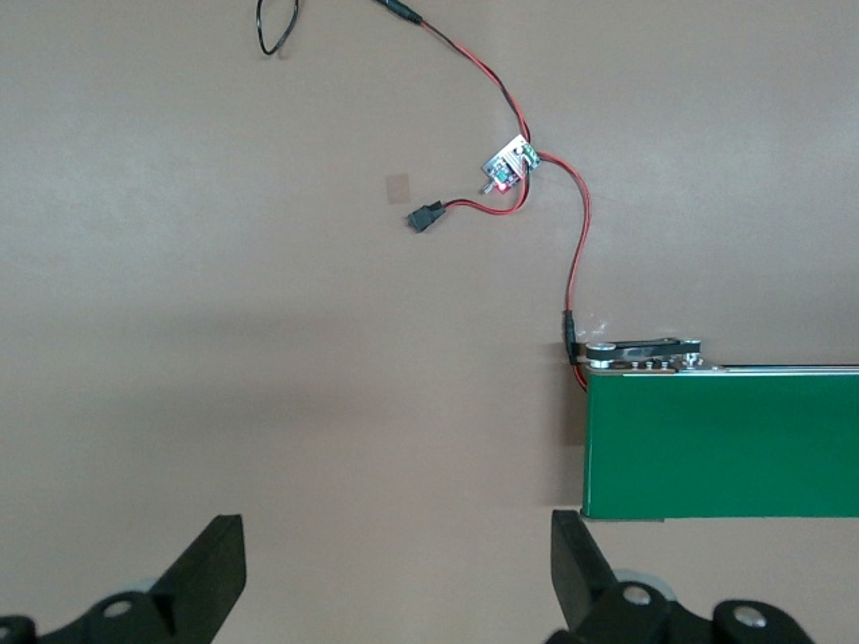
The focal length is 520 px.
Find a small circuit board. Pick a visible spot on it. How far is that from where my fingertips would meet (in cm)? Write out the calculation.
Where the fingertips would meet: at (401, 524), depth: about 16.4 cm
Small circuit board: at (517, 157), depth: about 52.3 cm
Forward = object depth - fingertip depth = 52.3 - 16.4 = 35.9 cm
Right of the fingertips: about 9.5 cm
Down from the fingertips: about -23.4 cm
Straight-line distance = sqrt(forward^2 + right^2 + down^2) = sqrt(35.9^2 + 9.5^2 + (-23.4)^2) = 43.9 cm
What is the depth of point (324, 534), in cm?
60.2
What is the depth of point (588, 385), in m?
0.51
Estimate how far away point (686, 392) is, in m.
0.50
